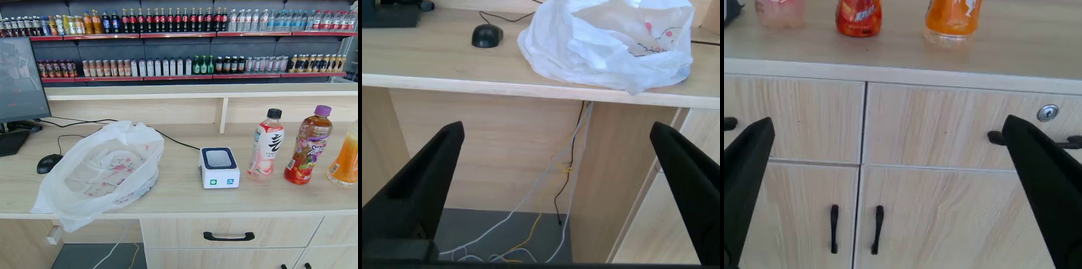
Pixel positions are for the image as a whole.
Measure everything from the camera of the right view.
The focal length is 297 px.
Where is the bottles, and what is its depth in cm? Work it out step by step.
Pixel: (859, 2)
Edges: (837, 6), (881, 6)
Size in the image = 881 - 837 = 44 px
Physical size ≈ 5.1 cm
Depth = focal length * physical size / size in the image = 297 * 5.1 / 44 = 34.4 cm
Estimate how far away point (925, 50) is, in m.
0.344
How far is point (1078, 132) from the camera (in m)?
0.341
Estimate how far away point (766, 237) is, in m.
0.498
